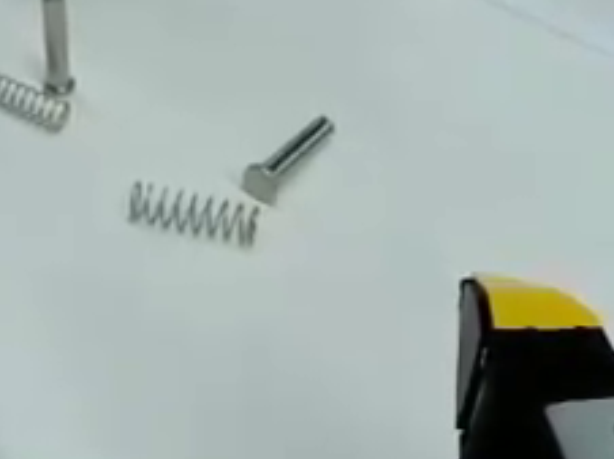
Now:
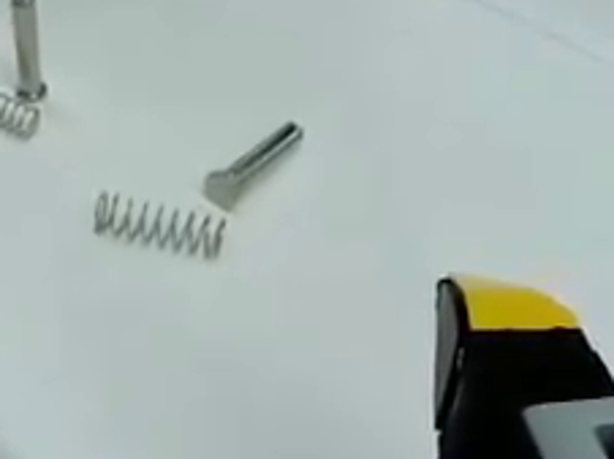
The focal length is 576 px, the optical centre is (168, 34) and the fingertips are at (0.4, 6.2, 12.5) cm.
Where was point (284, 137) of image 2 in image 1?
[316, 131]
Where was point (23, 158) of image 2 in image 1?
[52, 151]
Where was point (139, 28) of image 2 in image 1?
[163, 25]
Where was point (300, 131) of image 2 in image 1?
[331, 125]
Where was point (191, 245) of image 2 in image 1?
[225, 232]
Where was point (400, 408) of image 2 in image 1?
[424, 404]
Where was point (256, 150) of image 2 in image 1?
[290, 144]
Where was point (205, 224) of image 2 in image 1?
[238, 212]
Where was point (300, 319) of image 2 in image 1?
[331, 308]
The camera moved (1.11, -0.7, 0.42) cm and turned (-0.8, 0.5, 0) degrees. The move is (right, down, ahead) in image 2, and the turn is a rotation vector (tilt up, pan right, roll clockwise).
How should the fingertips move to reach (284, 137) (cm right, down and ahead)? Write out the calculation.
Match in image 1: (316, 131)
Lens distortion: too large to triangulate
Depth by eye ≈ 27.0 cm
Right of the camera ≈ 5.6 cm
Down from the camera ≈ 5.0 cm
From the fingertips = (right, down, depth) − fingertips = (5.6, 5.0, 27.0) − (0.4, 6.2, 12.5) = (5.2, -1.2, 14.5) cm
Between the fingers? no
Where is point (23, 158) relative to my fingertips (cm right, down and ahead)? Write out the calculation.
Match in image 1: (52, 151)
Lens distortion: too large to triangulate
Depth by eye ≈ 25.9 cm
Right of the camera ≈ -6.8 cm
Down from the camera ≈ 5.8 cm
From the fingertips = (right, down, depth) − fingertips = (-6.8, 5.8, 25.9) − (0.4, 6.2, 12.5) = (-7.2, -0.4, 13.4) cm
Between the fingers? no
